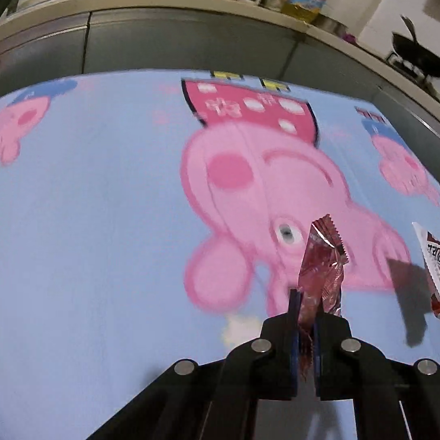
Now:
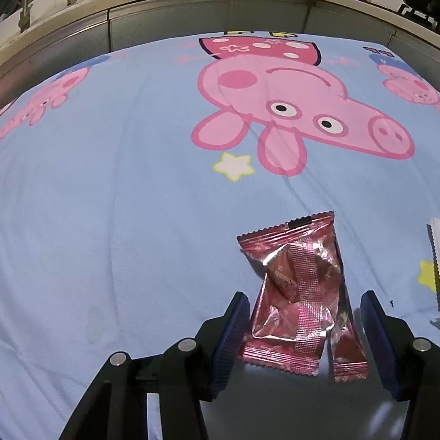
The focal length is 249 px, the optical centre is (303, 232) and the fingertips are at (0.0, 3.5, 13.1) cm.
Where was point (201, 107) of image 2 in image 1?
[188, 222]
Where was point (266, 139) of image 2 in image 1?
[276, 292]
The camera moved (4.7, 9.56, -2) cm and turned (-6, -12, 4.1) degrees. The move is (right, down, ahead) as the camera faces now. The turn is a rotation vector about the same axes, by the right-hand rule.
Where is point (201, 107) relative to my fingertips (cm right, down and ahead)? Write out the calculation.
Match in image 1: (188, 222)
Lens distortion: too large to triangulate
Depth ~ 18.9 cm
Right of the camera ~ -9.1 cm
Down from the camera ~ -11.3 cm
From the fingertips = (right, down, depth) - fingertips = (-9.1, -11.3, 18.9) - (0.0, 3.5, 13.1) = (-9.1, -14.8, 5.8) cm
Between the fingers? no
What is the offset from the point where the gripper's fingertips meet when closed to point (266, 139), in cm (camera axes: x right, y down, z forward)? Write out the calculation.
Match in image 1: (276, 292)
Lens distortion: small
With the camera's turn undone = (276, 292) rotated by (6, 12, -4.1) degrees = (332, 265)
Disparity in y = 265 - 139 = 126 px
Pixels from centre = 265 - 232 = 33 px
Depth = (focal length * move down - pixels from centre * move ahead) / disparity = (249 * 9.56 - 33 * (-2)) / 126 = (2380.44 - (-66)) / 126 = 2446.44 / 126 = 19.4 cm
Right of the camera ~ -3.0 cm
Down from the camera ~ -7.7 cm
From the fingertips = (right, down, depth) - fingertips = (-3.0, -7.7, 19.4) - (0.0, 3.5, 13.1) = (-3.0, -11.2, 6.3) cm
Between the fingers? no
